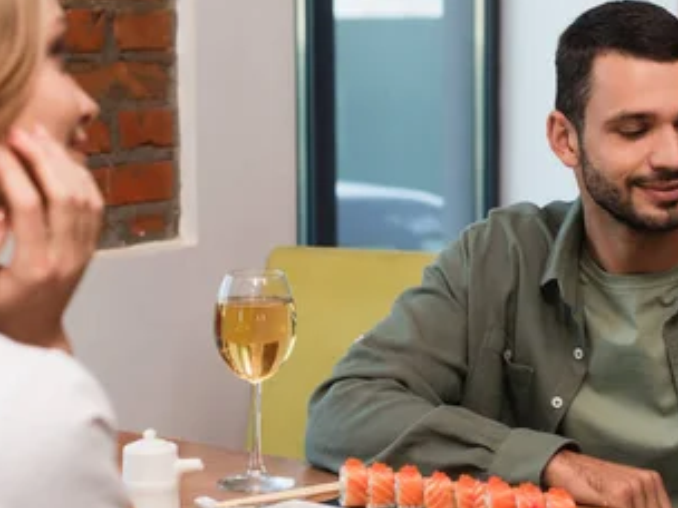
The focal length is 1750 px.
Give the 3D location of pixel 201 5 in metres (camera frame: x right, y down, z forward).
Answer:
(-0.22, -0.40, 2.83)

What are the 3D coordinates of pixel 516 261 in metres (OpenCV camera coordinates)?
(0.23, 0.01, 2.22)

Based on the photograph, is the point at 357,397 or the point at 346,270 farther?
the point at 346,270

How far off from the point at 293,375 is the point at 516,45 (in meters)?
1.70

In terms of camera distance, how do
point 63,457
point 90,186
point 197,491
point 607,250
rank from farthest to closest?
point 607,250
point 197,491
point 90,186
point 63,457

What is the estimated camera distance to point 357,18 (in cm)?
360

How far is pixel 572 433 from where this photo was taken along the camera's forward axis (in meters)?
2.13

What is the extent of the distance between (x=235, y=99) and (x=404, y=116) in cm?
94

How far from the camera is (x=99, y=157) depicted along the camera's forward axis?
2.72 m

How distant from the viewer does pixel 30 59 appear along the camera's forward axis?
117 cm

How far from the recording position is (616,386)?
2.11m

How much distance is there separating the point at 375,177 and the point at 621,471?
1.89m

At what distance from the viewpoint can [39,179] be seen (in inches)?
48.2

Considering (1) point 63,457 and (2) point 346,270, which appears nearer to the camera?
(1) point 63,457

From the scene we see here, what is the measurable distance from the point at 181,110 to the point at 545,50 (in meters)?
1.41

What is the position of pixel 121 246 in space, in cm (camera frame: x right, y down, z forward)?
(-34, -1, 277)

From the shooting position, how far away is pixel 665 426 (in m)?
2.07

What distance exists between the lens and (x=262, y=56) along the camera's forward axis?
2939 millimetres

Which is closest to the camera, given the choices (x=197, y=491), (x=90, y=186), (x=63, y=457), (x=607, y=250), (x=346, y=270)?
(x=63, y=457)

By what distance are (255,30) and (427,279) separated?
2.68 feet

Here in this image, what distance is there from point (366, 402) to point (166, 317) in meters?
0.79

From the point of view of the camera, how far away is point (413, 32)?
12.6ft

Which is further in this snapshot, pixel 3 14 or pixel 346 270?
pixel 346 270
